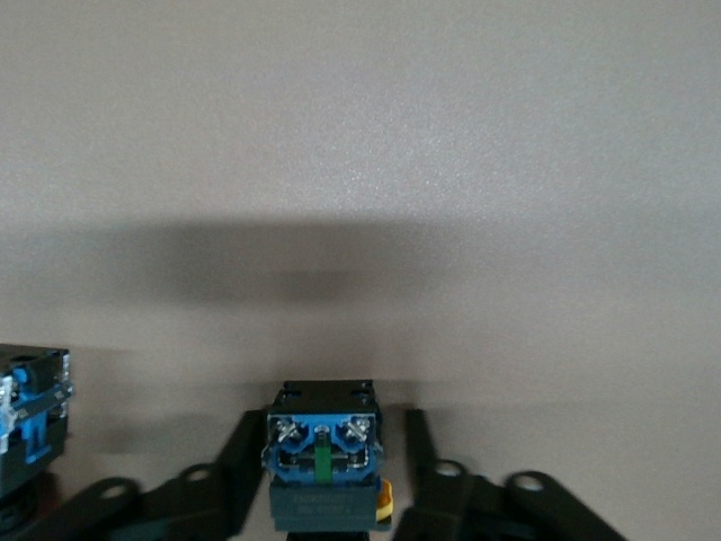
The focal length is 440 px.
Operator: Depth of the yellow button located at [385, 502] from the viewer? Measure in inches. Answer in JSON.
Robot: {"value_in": 6}
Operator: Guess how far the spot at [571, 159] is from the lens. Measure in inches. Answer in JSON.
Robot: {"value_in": 6}
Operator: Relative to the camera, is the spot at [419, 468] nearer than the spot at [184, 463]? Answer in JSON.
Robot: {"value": true}
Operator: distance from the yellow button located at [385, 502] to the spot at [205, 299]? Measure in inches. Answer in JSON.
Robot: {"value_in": 4}
